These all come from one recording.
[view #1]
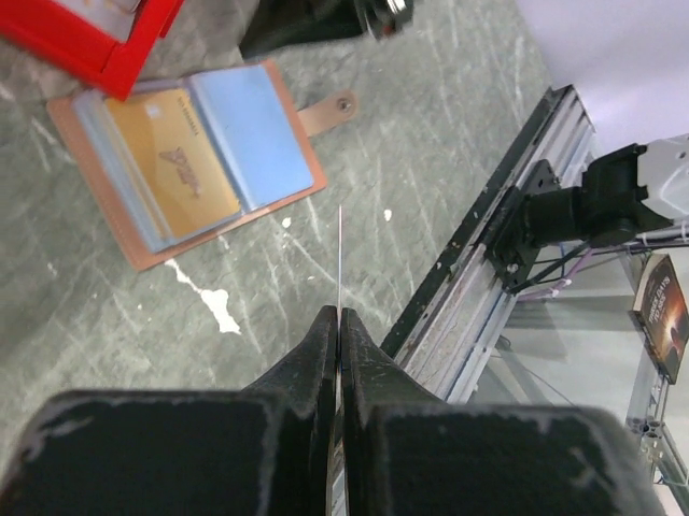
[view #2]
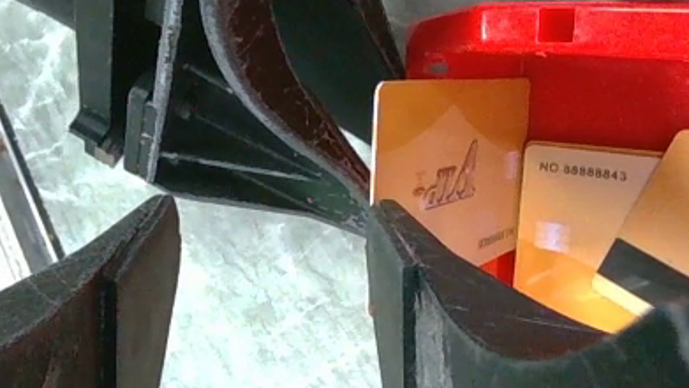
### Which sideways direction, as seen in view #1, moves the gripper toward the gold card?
Left.

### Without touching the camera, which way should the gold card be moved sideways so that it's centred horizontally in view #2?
Left.

